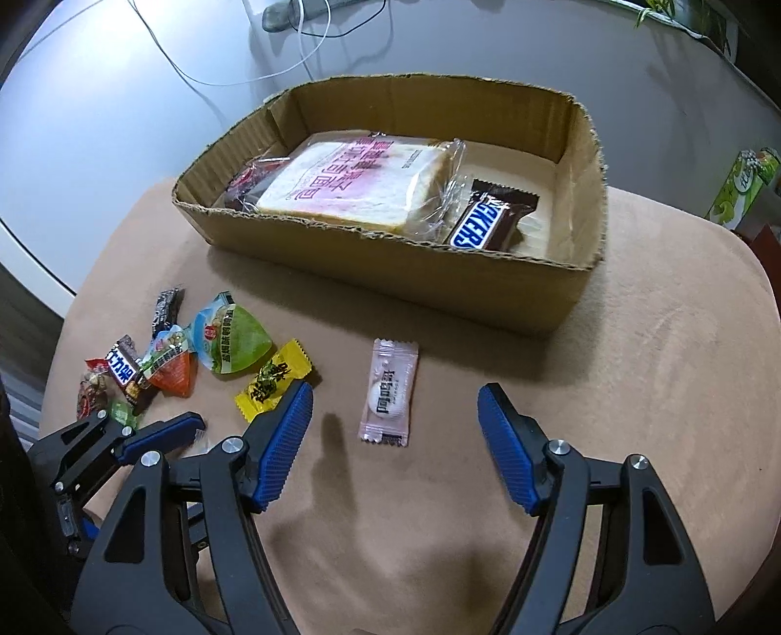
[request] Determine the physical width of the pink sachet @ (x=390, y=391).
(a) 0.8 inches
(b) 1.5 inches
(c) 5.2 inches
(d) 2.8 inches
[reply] a
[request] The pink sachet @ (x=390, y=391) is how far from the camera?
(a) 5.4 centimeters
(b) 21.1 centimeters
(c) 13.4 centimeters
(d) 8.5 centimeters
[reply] c
